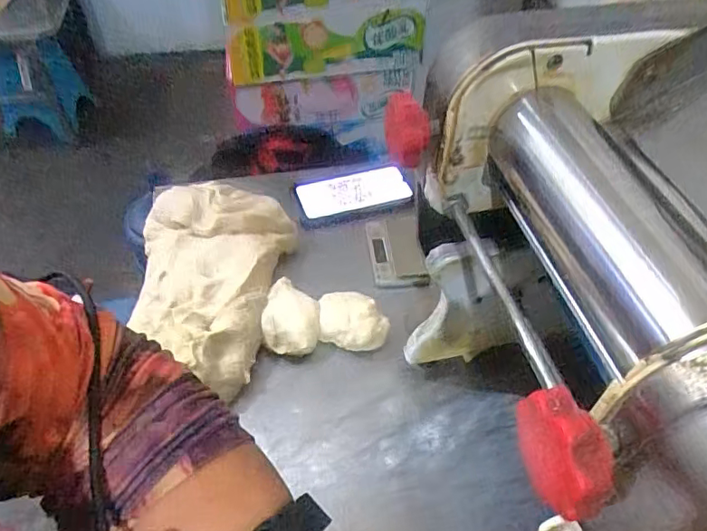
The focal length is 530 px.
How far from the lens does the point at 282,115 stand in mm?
1076

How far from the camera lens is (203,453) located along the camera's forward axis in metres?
0.27

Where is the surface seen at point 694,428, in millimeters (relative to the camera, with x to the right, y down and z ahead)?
(111, 53, 173)

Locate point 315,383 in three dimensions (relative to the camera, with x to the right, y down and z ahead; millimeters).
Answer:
(-40, 125, 564)

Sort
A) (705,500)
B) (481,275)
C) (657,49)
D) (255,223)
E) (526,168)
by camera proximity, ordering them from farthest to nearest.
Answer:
(255,223)
(481,275)
(526,168)
(657,49)
(705,500)

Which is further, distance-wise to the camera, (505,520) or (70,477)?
(505,520)

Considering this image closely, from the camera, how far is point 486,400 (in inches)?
21.60

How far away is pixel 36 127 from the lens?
191.0cm

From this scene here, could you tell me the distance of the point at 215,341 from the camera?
54.3 cm

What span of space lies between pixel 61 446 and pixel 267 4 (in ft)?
2.47

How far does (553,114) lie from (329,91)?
774 millimetres

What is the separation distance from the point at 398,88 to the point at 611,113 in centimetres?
85.2

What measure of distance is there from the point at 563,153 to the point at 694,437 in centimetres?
23.7

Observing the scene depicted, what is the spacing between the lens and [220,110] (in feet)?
3.44

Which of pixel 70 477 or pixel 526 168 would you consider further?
pixel 526 168

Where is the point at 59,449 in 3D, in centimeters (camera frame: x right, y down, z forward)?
(-14.1, 8.8, 25.5)

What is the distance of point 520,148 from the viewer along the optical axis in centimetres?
35.4

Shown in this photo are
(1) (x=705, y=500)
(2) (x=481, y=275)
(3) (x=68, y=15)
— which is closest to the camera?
(1) (x=705, y=500)

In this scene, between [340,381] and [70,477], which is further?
[340,381]

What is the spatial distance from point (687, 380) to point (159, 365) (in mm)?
246

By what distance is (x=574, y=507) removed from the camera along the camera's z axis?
7.43 inches

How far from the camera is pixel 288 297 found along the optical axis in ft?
1.97

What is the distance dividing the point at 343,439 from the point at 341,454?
1.5 cm
